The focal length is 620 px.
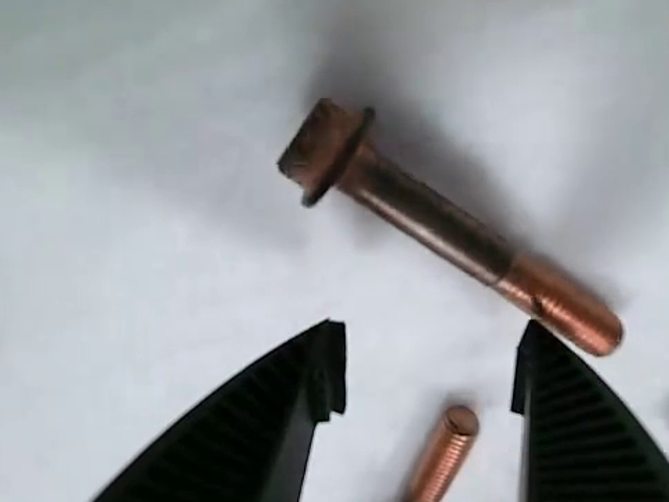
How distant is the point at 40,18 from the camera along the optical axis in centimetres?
12.5

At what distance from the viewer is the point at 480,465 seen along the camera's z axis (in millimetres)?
159

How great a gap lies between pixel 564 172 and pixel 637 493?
5.8 cm

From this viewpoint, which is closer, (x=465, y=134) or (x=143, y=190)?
(x=465, y=134)

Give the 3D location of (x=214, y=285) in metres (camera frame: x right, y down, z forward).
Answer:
(-0.028, 0.008, 0.149)

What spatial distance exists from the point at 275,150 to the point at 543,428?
0.239 ft

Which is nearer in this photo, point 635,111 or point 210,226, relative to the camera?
point 635,111

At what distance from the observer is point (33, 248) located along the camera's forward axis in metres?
0.156

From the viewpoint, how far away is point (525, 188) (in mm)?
118

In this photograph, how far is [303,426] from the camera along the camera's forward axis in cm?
11.0

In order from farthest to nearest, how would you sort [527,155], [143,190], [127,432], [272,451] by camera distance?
[127,432] → [143,190] → [527,155] → [272,451]

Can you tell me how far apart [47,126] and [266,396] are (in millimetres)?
77

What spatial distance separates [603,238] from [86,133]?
10.9 cm

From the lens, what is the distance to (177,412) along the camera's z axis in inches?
6.87

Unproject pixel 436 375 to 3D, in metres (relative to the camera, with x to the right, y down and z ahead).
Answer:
(0.024, 0.030, 0.147)

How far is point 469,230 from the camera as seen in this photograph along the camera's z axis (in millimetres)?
121

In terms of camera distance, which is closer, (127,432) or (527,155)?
(527,155)

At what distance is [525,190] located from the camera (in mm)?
118

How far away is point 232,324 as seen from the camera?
0.154 m

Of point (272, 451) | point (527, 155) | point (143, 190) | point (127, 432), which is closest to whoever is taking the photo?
point (272, 451)

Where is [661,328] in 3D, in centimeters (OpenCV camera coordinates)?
(6.8, 1.6, 12.7)

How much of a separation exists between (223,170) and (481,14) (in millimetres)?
60

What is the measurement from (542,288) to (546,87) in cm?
3.9
